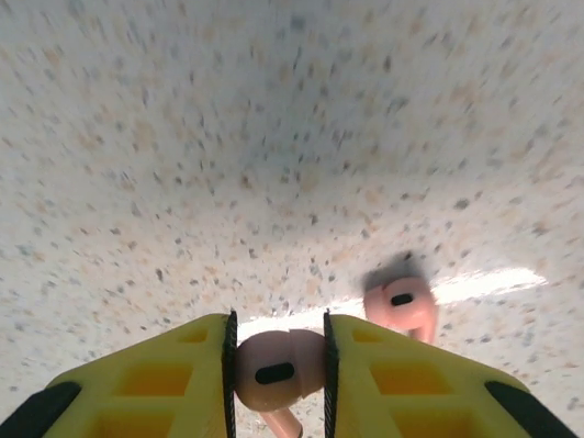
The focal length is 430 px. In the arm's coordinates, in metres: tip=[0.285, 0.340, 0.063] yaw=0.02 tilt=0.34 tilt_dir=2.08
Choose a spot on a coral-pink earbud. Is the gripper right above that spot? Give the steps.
Coral-pink earbud: pixel (274, 370)
Going straight down, the gripper lands at: (280, 338)
Gap right in the image: about 0.001 m
Gap up in the image: about 0.001 m
Image right, in the arm's axes = (cos(yaw), sin(yaw)) = (cos(0.02), sin(0.02)) = (1.000, 0.020)
Image up, in the arm's axes = (-sin(yaw), cos(yaw)) = (-0.020, 1.000)
Move = gap right * image right + gap up * image up = 0.001 * (1.000, 0.020) + 0.001 * (-0.020, 1.000) = (0.001, 0.001) m
Goal = tip + move = (0.285, 0.340) + (0.001, 0.001) = (0.286, 0.341) m
Distance to move = sqrt(0.001^2 + 0.001^2) = 0.001 m
Lined up (within 0.02 m)? 0.001 < 0.02, so yes
